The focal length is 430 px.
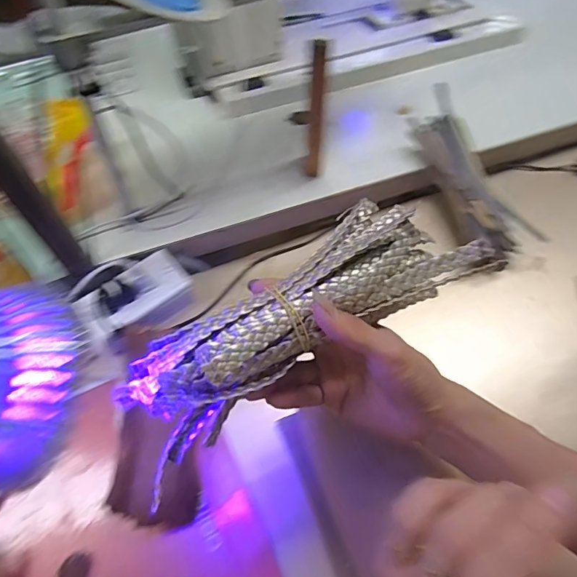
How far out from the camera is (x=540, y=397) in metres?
0.479

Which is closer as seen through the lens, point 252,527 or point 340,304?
point 340,304

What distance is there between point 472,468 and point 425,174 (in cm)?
42.0

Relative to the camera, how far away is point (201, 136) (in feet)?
2.125

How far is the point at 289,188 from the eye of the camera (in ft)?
2.001

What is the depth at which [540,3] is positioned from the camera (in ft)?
3.127

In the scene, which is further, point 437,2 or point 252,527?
point 437,2

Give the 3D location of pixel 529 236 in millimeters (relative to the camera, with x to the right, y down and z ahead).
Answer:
(296, -63, 537)

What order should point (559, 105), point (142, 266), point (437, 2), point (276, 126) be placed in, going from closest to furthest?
point (142, 266)
point (276, 126)
point (437, 2)
point (559, 105)

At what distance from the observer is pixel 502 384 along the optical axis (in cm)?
49.9

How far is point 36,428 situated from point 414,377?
19.8 centimetres

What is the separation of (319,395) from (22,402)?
0.602 ft

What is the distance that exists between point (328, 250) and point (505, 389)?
340 millimetres

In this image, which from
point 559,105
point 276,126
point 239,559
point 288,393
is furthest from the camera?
point 559,105

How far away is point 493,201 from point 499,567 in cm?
48.5

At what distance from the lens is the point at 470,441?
0.279 meters

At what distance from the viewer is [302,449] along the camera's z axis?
43.5cm

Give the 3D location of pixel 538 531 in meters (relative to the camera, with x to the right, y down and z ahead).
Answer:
(0.081, 0.079, 0.140)

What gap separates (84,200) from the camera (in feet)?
1.907

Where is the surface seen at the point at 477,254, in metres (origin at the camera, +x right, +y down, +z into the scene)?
(0.121, -0.022, 0.279)

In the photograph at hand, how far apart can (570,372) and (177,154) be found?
1.722 feet

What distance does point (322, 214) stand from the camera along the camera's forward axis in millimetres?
642

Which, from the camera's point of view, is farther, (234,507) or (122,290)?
(122,290)
